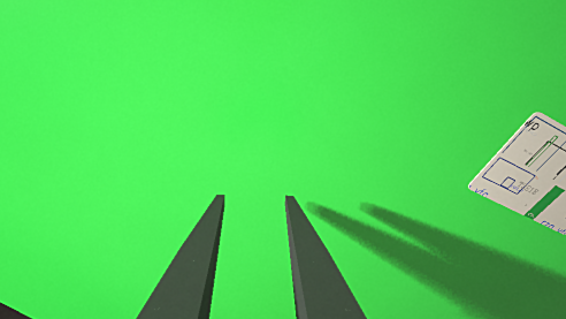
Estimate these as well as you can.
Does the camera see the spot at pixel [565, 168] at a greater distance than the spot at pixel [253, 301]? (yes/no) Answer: No
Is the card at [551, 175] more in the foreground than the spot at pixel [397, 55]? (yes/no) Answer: No
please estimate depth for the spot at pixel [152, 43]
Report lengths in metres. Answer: 0.144 meters
